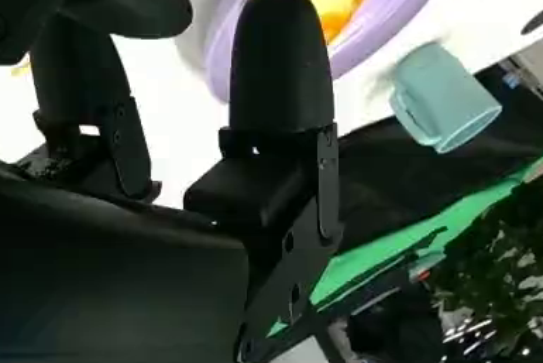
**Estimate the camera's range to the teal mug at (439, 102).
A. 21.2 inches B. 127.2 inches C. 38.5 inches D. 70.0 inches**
A

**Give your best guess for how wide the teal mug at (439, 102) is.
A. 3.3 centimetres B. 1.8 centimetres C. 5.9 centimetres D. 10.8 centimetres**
D

